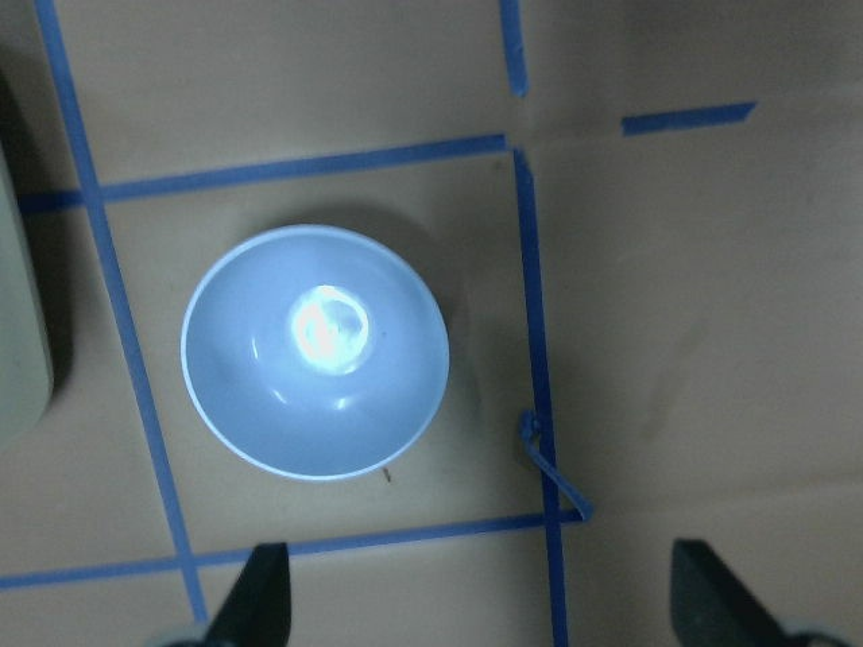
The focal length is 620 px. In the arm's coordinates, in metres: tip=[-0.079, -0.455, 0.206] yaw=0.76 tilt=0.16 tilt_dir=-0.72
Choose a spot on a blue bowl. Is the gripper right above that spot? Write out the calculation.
Blue bowl: at (316, 347)
Going straight down, the gripper lands at: (450, 325)
Error right in the image ~ -0.081 m
Error up in the image ~ -0.011 m
Image right, in the arm's axes = (cos(yaw), sin(yaw)) = (cos(0.76), sin(0.76)) = (0.725, 0.689)
Image up, in the arm's axes = (-sin(yaw), cos(yaw)) = (-0.689, 0.725)
Move = error right * image right + error up * image up = -0.081 * (0.725, 0.689) + (-0.011) * (-0.689, 0.725) = (-0.051, -0.064) m
New position = tip + move = (-0.079, -0.455) + (-0.051, -0.064) = (-0.130, -0.519) m
Length of the move = sqrt((-0.051)**2 + (-0.064)**2) = 0.082 m
Lined up (within 0.02 m)? 0.082 >= 0.02, so no
